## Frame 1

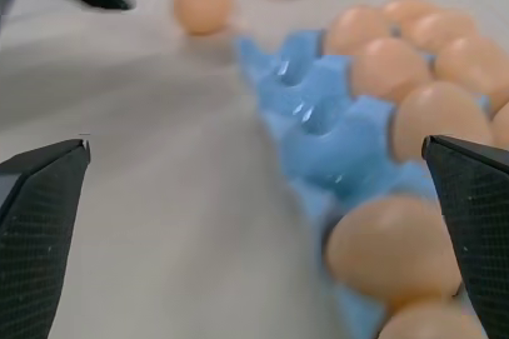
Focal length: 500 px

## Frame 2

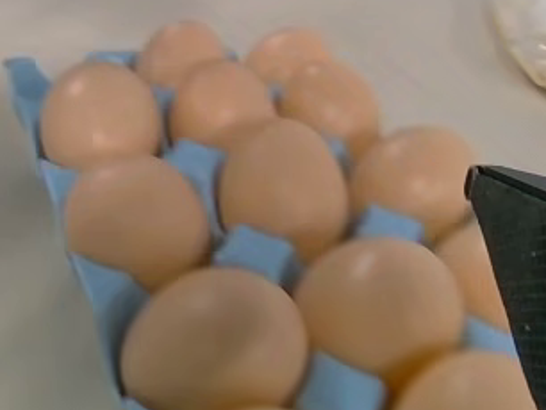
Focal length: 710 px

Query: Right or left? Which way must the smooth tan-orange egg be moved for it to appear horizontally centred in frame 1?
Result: left
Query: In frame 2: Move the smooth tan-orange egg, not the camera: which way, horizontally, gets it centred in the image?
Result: right
